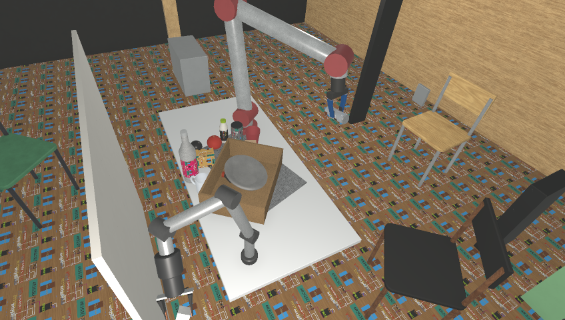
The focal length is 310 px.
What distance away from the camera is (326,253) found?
1.33 m

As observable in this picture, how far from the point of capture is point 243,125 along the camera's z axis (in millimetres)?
1815

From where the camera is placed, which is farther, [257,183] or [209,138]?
[209,138]

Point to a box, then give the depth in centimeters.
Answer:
(205, 157), 159.6 centimeters

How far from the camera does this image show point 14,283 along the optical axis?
6.373 ft

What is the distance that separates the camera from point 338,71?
4.585ft

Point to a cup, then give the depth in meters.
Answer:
[252, 131], 1.785 meters

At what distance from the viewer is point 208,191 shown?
1.46 metres

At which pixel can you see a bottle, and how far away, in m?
(223, 131), 1.731 m

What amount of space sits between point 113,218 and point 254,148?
0.81 metres

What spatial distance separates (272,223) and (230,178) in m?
0.29

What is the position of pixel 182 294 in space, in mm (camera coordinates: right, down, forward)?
(-292, 391, 907)

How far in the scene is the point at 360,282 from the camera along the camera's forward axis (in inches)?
83.34

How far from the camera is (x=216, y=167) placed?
4.991 ft

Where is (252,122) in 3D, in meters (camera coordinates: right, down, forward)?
(-0.181, -0.229, 1.897)

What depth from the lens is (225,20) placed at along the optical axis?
1.44 m

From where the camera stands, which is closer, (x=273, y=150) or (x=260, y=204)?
(x=260, y=204)

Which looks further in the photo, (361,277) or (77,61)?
(361,277)

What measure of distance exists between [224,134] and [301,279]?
43.58 inches

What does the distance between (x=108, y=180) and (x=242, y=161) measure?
0.61m
